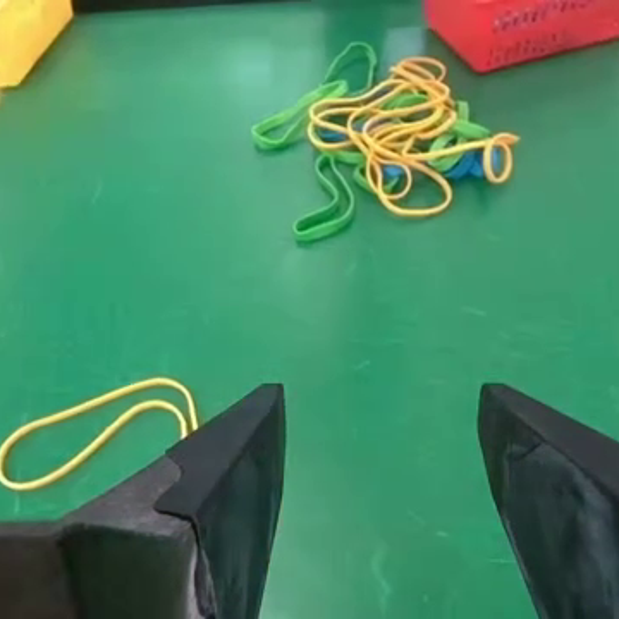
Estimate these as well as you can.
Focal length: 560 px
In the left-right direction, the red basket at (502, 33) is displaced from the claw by 10.3cm to the right.
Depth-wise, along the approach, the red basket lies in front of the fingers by 31.3cm.
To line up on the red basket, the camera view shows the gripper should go up.
